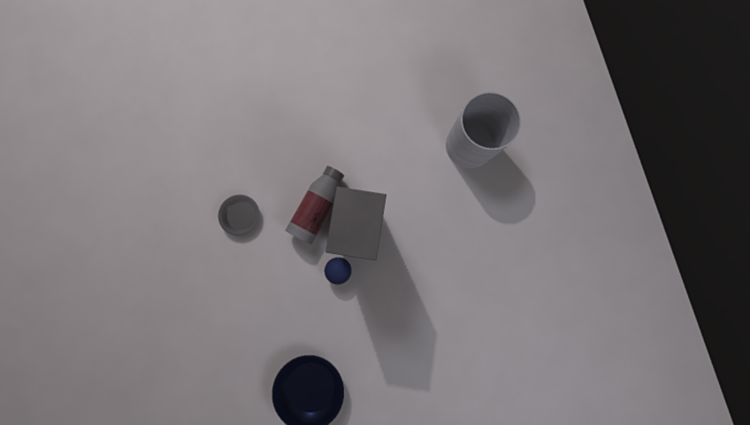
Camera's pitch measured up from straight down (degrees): 7 deg
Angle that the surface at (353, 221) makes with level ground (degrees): 0 deg
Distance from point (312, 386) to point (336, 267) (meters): 0.18 m
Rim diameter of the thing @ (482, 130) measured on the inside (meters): 0.07 m
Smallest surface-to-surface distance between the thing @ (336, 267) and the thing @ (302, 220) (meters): 0.03 m
